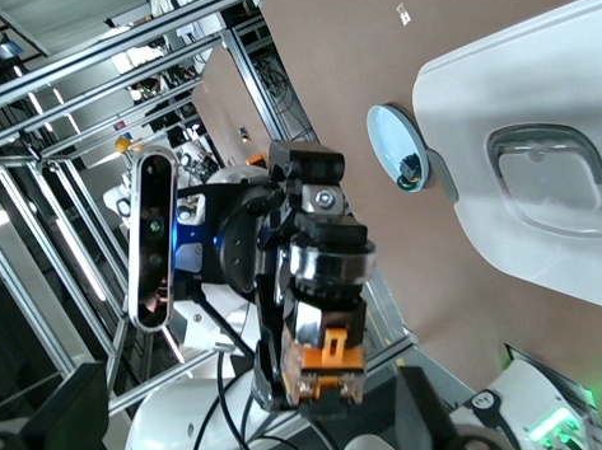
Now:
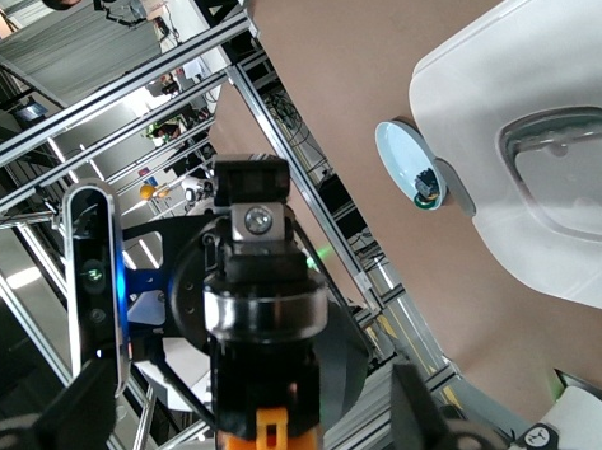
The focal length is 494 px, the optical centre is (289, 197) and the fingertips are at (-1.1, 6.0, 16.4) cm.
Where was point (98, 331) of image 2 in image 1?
[155, 272]
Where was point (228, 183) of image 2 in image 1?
[299, 168]
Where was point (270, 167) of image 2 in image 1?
[331, 159]
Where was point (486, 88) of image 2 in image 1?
[483, 96]
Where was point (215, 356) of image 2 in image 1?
[288, 293]
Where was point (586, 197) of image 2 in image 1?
[553, 197]
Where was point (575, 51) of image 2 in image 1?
[561, 80]
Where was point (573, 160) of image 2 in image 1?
[546, 166]
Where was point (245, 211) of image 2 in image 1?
[315, 191]
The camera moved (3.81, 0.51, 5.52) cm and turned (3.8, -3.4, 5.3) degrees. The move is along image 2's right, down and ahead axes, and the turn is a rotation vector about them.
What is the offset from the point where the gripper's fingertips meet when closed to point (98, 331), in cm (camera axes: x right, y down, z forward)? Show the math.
Match in image 1: (155, 272)
Lens distortion: small
With the camera's turn undone = (155, 272) rotated by (-3.8, 3.4, -5.3) degrees = (193, 315)
Disparity in x = 193 - 98 = 95 px
Pixels from centre = 193 - 289 = -96 px
Depth = (focal length * move right - pixels from centre * move ahead) / disparity = (494 * 3.81 - (-96) * 5.52) / 95 = (1882.14 - (-529.92)) / 95 = 2412.06 / 95 = 25.4 cm
Right of the camera = (x - centre x) * depth / focal length = (98 - 289) * 25.4 / 494 = -9.8 cm
Down from the camera = (y - centre y) * depth / focal length = (331 - 197) * 25.4 / 494 = 6.9 cm
From the fingertips = (right, down, depth) - fingertips = (-9.8, 6.9, 25.4) - (-1.1, 6.0, 16.4) = (-8.7, 0.9, 9.0) cm
Would closing now pinch that exact spot? no
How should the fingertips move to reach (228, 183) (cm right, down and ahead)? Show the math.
Match in image 1: (299, 168)
Lens distortion: small
With the camera's turn undone = (299, 168) rotated by (-3.8, 3.4, -5.3) degrees = (327, 199)
Disparity in x = 327 - 228 = 99 px
Pixels from centre = 327 - 289 = 38 px
Depth = (focal length * move right - pixels from centre * move ahead) / disparity = (494 * 3.81 - 38 * 5.52) / 99 = (1882.14 - 209.76) / 99 = 1672.38 / 99 = 16.9 cm
Right of the camera = (x - centre x) * depth / focal length = (228 - 289) * 16.9 / 494 = -2.1 cm
Down from the camera = (y - centre y) * depth / focal length = (183 - 197) * 16.9 / 494 = -0.5 cm
From the fingertips = (right, down, depth) - fingertips = (-2.1, -0.5, 16.9) - (-1.1, 6.0, 16.4) = (-1.0, -6.5, 0.5) cm
Would closing now pinch that exact spot? no
